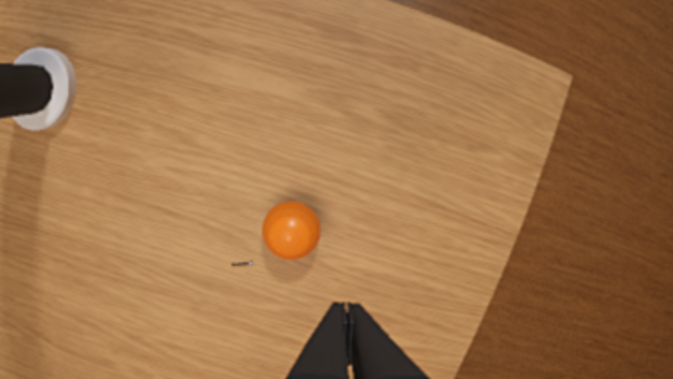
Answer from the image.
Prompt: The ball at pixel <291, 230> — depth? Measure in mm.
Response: Approx. 411 millimeters

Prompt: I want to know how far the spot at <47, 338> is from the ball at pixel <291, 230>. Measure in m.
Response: Approx. 0.373 meters

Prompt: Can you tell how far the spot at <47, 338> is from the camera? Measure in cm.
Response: Approx. 49.0 centimeters

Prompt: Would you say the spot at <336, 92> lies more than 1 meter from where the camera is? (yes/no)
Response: No

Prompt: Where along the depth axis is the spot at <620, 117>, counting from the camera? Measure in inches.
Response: Approx. 51.2 inches

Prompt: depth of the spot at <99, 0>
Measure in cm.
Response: Approx. 41.7 centimeters

